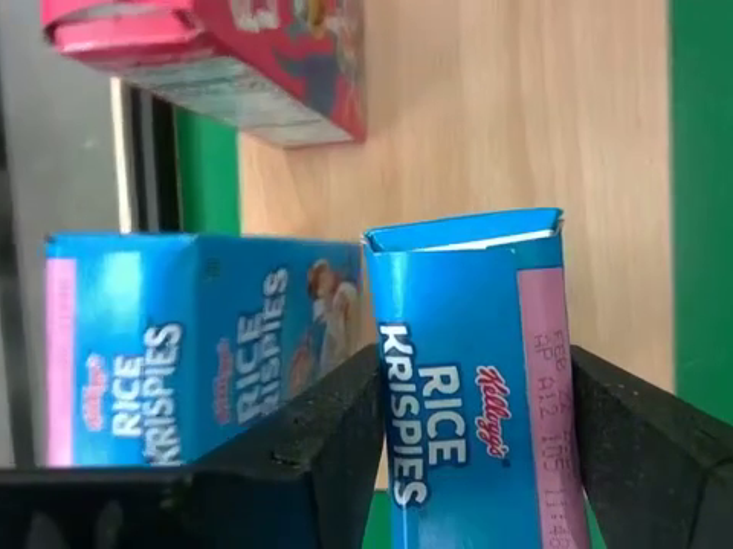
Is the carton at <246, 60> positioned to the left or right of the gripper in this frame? Left
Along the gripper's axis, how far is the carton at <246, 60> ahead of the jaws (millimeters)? 44 mm
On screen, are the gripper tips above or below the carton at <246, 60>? Below
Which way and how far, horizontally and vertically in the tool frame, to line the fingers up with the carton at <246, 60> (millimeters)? 58 mm to the left; 65 mm up
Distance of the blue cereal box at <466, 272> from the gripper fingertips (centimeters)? 3.1 cm
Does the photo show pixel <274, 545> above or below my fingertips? Below
